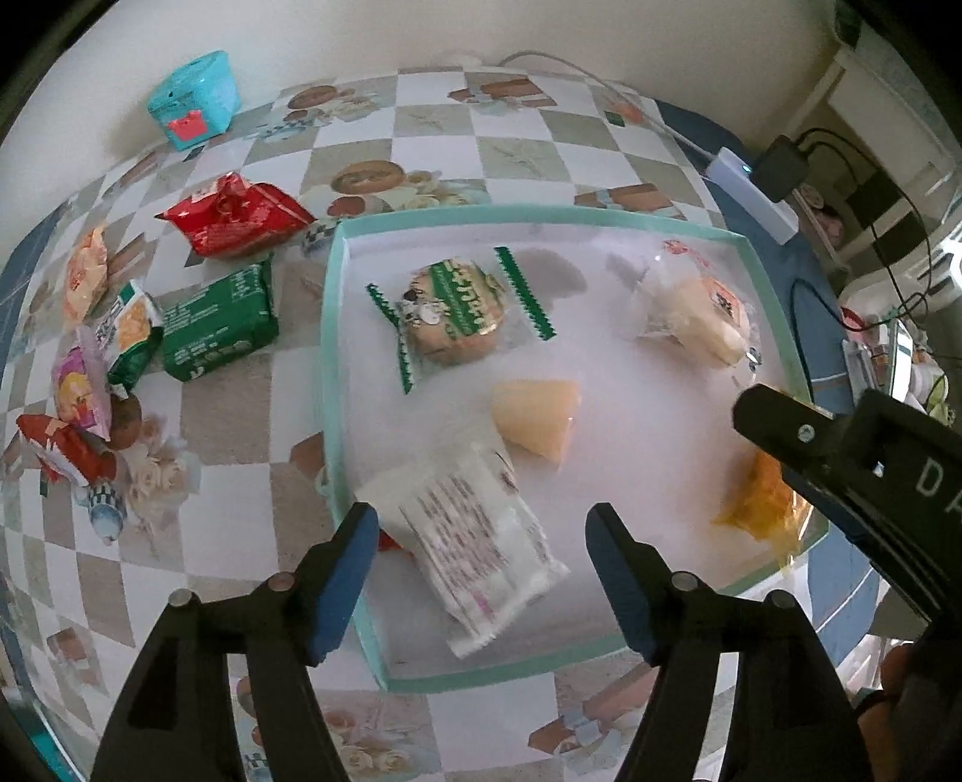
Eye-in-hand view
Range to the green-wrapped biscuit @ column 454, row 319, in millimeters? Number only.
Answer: 171
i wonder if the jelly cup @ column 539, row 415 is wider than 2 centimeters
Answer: Yes.
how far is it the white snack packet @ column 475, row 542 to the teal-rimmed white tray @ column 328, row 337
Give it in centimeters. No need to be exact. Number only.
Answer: 11
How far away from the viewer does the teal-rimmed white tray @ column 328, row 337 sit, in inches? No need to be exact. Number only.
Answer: 6
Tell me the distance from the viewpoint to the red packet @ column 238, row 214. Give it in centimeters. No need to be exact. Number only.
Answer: 15
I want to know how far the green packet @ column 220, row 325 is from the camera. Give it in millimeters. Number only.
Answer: 157
